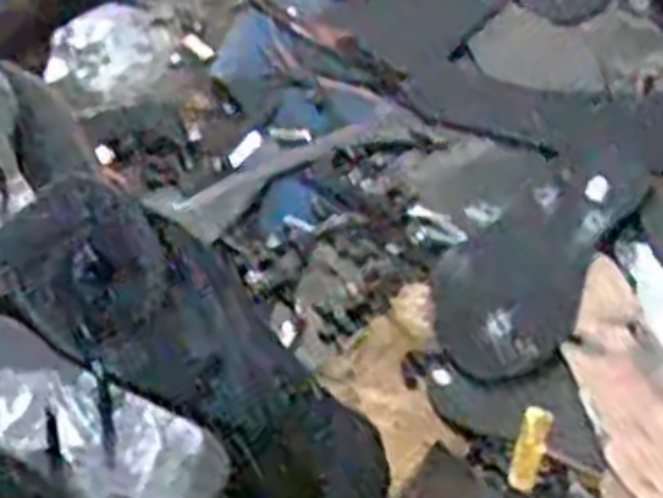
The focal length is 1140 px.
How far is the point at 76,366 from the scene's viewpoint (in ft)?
1.752

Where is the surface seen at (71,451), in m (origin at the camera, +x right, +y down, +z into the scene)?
(-0.114, 0.089, 0.497)

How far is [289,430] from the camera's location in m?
0.572

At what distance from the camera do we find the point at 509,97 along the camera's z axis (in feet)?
2.775

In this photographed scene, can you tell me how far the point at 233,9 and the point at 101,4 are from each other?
0.102 metres

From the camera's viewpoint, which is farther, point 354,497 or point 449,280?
point 449,280

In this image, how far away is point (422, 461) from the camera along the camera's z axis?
2.075ft

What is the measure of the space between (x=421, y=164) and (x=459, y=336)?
0.155 m

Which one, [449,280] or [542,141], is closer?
[449,280]

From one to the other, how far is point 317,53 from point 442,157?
0.438ft

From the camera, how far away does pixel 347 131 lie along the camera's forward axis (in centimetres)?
81.6

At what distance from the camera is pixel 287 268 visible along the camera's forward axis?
72.7 cm

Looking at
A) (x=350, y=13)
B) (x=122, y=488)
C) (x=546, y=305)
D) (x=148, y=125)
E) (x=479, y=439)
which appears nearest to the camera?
(x=122, y=488)

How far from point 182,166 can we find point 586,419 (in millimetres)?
315

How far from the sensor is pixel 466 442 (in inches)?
25.75

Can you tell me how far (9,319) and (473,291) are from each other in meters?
0.299

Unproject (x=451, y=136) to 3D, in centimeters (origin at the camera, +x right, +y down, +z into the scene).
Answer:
(8.6, -8.1, 82.1)

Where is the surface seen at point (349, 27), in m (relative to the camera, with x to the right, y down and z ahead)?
(0.014, -0.172, 0.886)

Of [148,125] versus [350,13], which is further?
[350,13]

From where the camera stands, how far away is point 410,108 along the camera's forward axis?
0.837m

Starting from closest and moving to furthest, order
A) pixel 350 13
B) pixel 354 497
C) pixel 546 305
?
pixel 354 497 < pixel 546 305 < pixel 350 13

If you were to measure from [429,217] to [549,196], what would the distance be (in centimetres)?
8.8

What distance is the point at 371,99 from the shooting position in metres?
0.842
